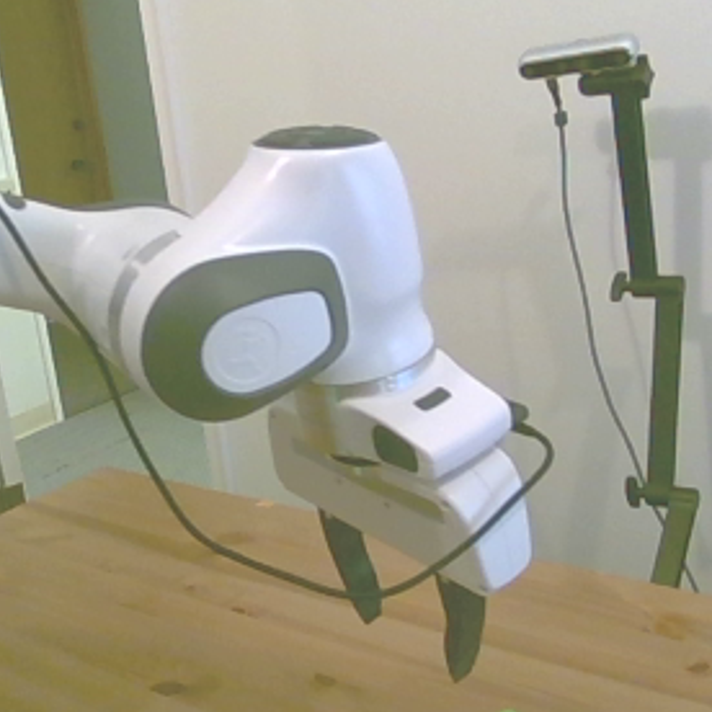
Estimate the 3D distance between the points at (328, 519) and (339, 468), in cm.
6.4
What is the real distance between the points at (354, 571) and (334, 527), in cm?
3.4
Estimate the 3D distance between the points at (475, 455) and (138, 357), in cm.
18.5
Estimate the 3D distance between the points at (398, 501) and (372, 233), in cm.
16.4
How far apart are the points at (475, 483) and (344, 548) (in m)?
0.167
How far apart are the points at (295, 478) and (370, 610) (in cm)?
10.9
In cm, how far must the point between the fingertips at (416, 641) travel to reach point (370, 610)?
4.1
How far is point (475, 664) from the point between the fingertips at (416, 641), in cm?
4.9
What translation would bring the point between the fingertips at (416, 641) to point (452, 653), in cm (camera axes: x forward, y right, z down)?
-5.3, 1.4, -0.7
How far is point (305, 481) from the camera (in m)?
0.672
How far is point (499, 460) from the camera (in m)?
0.548
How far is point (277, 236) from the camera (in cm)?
50.6
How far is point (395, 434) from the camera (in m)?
0.537
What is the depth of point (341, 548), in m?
0.685
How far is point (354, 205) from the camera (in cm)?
51.5
